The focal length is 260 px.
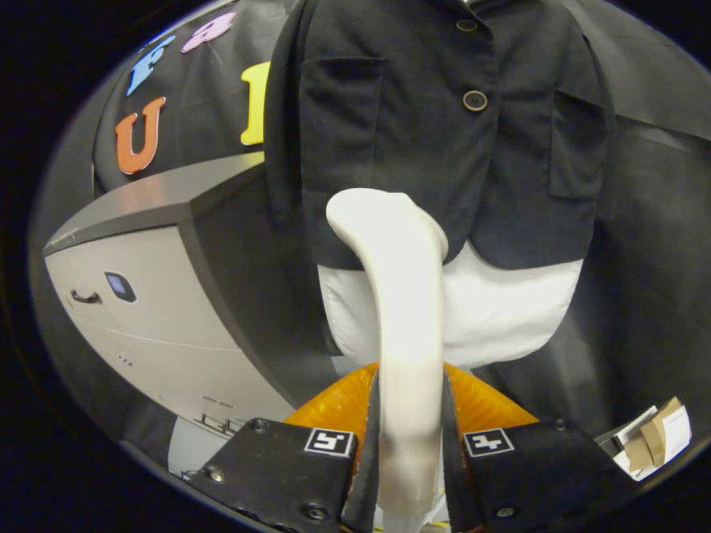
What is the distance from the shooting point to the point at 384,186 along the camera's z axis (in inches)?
8.58

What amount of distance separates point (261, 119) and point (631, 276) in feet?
3.42

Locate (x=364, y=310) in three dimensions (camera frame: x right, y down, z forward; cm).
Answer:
(0.9, 5.6, 28.2)

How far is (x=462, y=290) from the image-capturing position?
0.27m

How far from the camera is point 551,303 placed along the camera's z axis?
270mm

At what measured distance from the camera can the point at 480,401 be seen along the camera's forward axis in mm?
88

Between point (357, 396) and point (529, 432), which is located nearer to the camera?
point (529, 432)

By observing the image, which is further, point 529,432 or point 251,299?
point 251,299

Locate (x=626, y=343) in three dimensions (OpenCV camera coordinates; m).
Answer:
(0.617, 0.225, 0.311)

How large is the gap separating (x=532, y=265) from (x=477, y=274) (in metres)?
0.07

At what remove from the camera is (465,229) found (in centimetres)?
23.1

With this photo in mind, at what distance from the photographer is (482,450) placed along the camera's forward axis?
51mm

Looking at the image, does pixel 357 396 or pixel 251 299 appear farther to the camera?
pixel 251 299

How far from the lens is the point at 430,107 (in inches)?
7.00

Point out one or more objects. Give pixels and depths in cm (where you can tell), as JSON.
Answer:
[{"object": "white garment steamer", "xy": [403, 307]}, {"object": "black buttoned jacket", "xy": [449, 123], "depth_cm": 18.4}, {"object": "white shirt", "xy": [496, 307], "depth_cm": 27.4}]

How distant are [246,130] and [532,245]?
29.61 inches

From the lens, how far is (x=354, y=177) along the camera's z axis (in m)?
0.21

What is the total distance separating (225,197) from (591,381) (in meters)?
0.85
